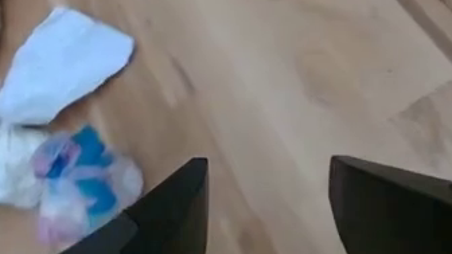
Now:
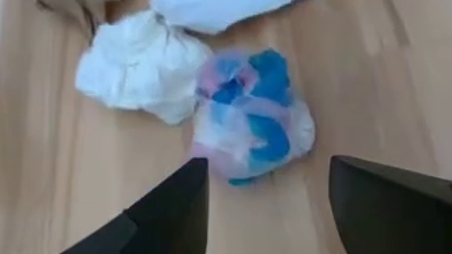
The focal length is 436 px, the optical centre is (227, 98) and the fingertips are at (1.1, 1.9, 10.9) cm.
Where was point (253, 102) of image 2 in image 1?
[75, 170]
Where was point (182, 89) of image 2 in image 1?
[28, 175]
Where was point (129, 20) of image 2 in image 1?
out of view
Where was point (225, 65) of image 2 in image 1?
[50, 147]
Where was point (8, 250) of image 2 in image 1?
out of view
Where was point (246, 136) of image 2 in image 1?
[79, 199]
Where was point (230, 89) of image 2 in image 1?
[58, 165]
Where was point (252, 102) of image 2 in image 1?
[75, 171]
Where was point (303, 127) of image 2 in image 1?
[129, 178]
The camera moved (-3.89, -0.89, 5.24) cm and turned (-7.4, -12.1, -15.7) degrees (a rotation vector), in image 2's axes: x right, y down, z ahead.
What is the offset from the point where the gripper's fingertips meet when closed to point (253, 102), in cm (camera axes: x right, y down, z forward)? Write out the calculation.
Match in image 1: (75, 170)
Lens distortion: small
With the camera's turn undone = (75, 170) rotated by (7.4, 12.1, 15.7) degrees = (167, 82)
Shift in x = 167 − 253 = -86 px
Pixels from centre = 167 − 227 = -60 px
Depth = (focal length × move right − pixels from centre × move ahead) ÷ shift = (436 × (-3.89) − (-60) × 5.24) ÷ (-86) = (-1696.04 − (-314.4)) ÷ (-86) = -1381.64 ÷ (-86) = 16.1 cm
Right of the camera = (x − centre x) × depth ÷ focal length = (253 − 227) × 16.1 ÷ 436 = 1.0 cm
Down from the camera = (y − centre y) × depth ÷ focal length = (102 − 98) × 16.1 ÷ 436 = 0.1 cm
Offset = (right, down, depth) − fingertips = (1.0, 0.1, 16.1) − (1.1, 1.9, 10.9) = (-0.1, -1.8, 5.2) cm
Between the fingers? no
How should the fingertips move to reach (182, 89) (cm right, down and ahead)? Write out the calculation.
Match in image 1: (28, 175)
Lens distortion: small
With the camera's turn undone = (28, 175) rotated by (7.4, 12.1, 15.7) degrees = (126, 75)
Shift in x = 126 − 182 = -56 px
Pixels from centre = 126 − 227 = -101 px
Depth = (focal length × move right − pixels from centre × move ahead) ÷ shift = (436 × (-3.89) − (-101) × 5.24) ÷ (-56) = (-1696.04 − (-529.24)) ÷ (-56) = -1166.8 ÷ (-56) = 20.8 cm
Right of the camera = (x − centre x) × depth ÷ focal length = (182 − 227) × 20.8 ÷ 436 = -2.1 cm
Down from the camera = (y − centre y) × depth ÷ focal length = (89 − 98) × 20.8 ÷ 436 = -0.4 cm
Offset = (right, down, depth) − fingertips = (-2.1, -0.4, 20.8) − (1.1, 1.9, 10.9) = (-3.2, -2.3, 9.9) cm
Between the fingers? no
